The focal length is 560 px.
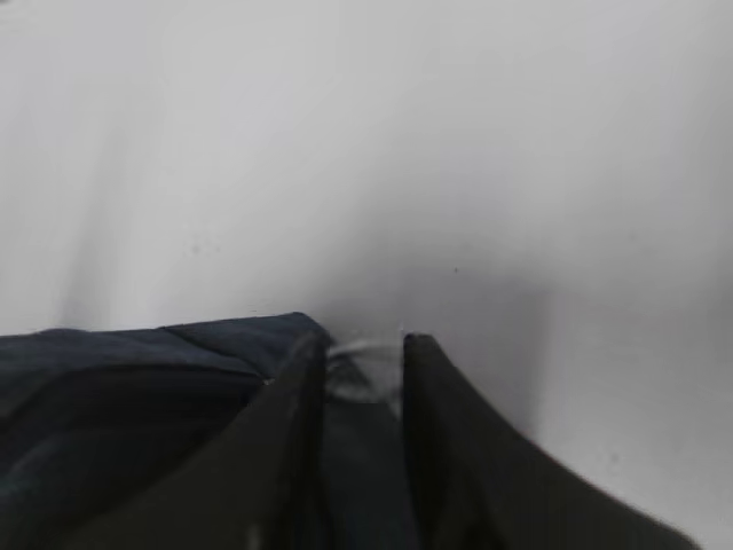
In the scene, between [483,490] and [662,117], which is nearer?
[483,490]

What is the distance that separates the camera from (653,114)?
0.612 ft

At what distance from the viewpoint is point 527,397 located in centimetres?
19.0

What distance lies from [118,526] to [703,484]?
156 mm

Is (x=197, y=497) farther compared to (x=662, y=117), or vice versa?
(x=662, y=117)

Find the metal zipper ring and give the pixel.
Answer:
[364,359]

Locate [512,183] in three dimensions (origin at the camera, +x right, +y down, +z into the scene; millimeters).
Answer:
(54, -26, 211)

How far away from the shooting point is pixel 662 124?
18.4 centimetres

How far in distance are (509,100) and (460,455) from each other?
17.2 cm

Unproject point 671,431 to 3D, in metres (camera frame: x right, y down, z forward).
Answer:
(0.087, 0.051, 0.163)

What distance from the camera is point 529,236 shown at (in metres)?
0.203

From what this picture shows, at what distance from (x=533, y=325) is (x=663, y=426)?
0.160ft

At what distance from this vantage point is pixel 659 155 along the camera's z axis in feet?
0.598

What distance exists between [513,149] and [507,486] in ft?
0.546

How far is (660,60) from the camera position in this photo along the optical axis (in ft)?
0.621

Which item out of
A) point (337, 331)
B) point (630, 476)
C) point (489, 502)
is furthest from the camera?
point (337, 331)

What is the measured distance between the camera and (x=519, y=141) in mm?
214

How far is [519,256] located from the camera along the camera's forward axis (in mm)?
203
